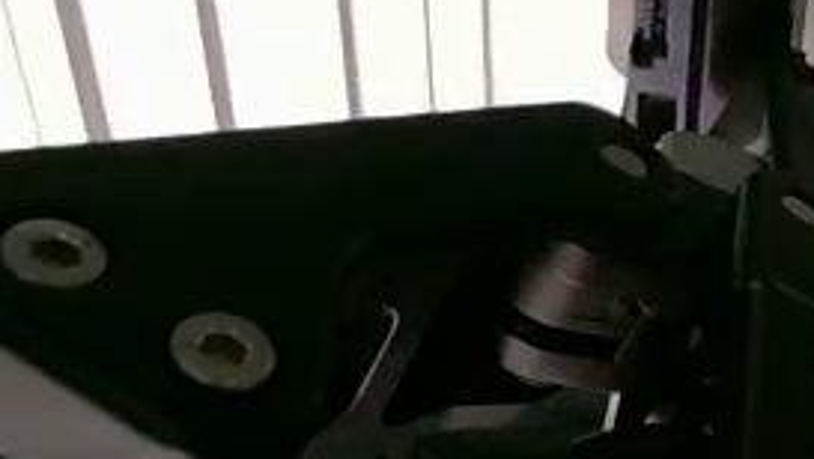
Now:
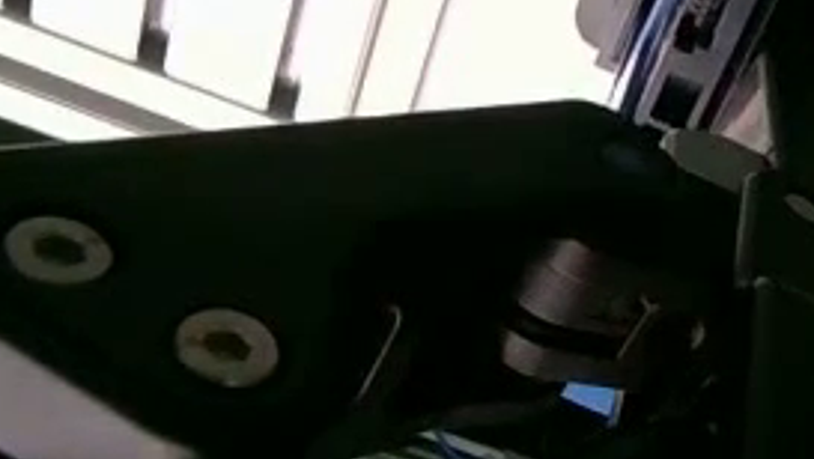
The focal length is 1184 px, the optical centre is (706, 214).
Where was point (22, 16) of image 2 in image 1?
hidden
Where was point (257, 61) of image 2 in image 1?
hidden
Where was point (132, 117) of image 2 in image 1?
hidden
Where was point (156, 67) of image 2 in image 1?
hidden
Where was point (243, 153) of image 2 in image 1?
on the gripper
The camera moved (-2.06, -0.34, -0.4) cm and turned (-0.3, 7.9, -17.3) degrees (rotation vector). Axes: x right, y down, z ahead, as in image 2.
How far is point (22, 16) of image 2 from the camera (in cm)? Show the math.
Same point in image 1: hidden, so can't triangulate
Estimated depth: about 34.3 cm
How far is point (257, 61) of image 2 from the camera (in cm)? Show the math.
Same point in image 1: hidden, so can't triangulate
Estimated depth: about 34.4 cm
